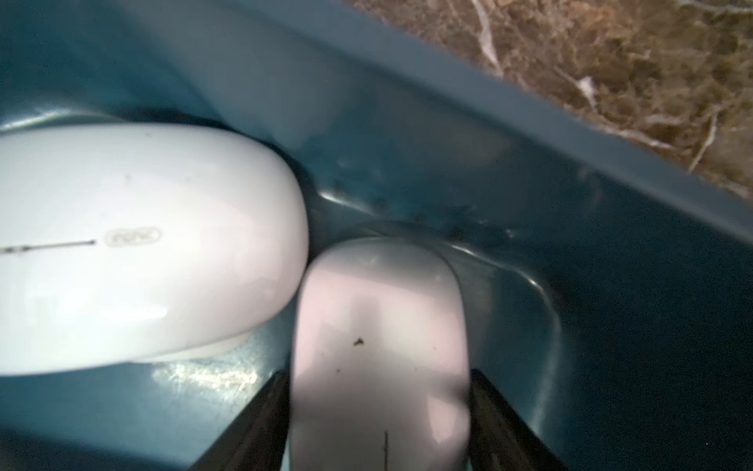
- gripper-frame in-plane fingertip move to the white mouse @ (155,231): left by 53 millimeters; up by 61 millimeters
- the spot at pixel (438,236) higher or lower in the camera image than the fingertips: higher
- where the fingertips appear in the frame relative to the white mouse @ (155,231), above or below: below
